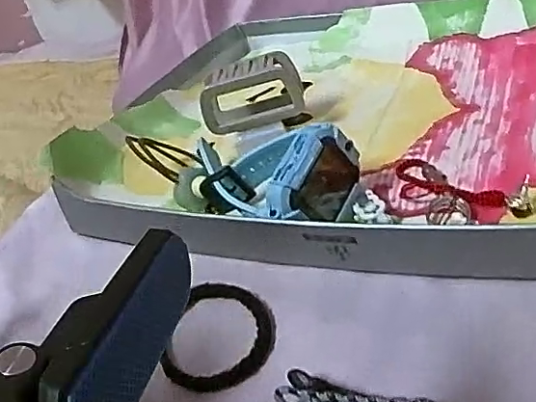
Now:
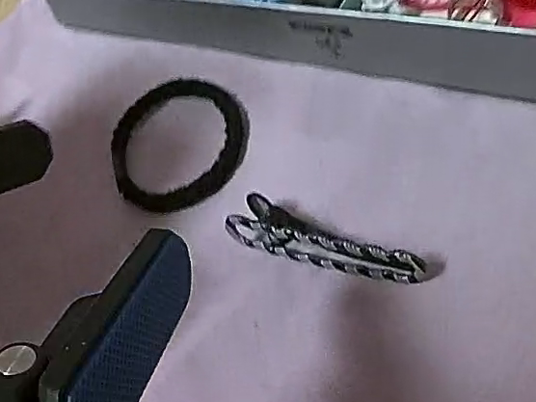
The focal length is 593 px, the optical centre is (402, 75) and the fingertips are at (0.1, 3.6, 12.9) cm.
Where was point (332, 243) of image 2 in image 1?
[366, 400]
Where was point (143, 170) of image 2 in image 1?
[186, 359]
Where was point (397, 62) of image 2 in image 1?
[393, 260]
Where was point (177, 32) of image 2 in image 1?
[197, 243]
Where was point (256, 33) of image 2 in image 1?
[273, 244]
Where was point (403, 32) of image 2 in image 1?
[397, 237]
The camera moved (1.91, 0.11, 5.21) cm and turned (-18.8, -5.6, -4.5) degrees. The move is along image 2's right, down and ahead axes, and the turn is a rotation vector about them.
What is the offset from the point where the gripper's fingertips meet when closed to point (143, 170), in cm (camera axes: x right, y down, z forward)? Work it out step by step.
In image 1: (186, 359)
Lens distortion: too large to triangulate
Depth by eye ~ 19.5 cm
Right of the camera ~ -9.2 cm
Down from the camera ~ 3.4 cm
Offset = (right, down, depth) - fingertips = (-9.2, 3.4, 19.5) - (0.1, 3.6, 12.9) = (-9.3, -0.2, 6.6) cm
Would closing now pinch that exact spot? no
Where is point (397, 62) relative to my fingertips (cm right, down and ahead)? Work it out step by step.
In image 1: (393, 260)
Lens distortion: small
Without the rotation = (393, 260) rotated by (18.8, 5.6, 4.5) degrees = (444, 61)
Disparity in x = 444 - 397 = 47 px
Pixels from centre = 444 - 402 = 42 px
Depth = (focal length * move right - pixels from centre * move ahead) / disparity = (593 * 1.91 - 42 * 5.21) / 47 = (1132.63 - 218.82) / 47 = 913.81 / 47 = 19.4 cm
Right of the camera = (x - centre x) * depth / focal length = (397 - 402) * 19.4 / 593 = -0.2 cm
Down from the camera = (y - centre y) * depth / focal length = (62 - 75) * 19.4 / 593 = -0.4 cm
Offset = (right, down, depth) - fingertips = (-0.2, -0.4, 19.4) - (0.1, 3.6, 12.9) = (-0.3, -4.0, 6.5) cm
Would closing now pinch that exact spot? no
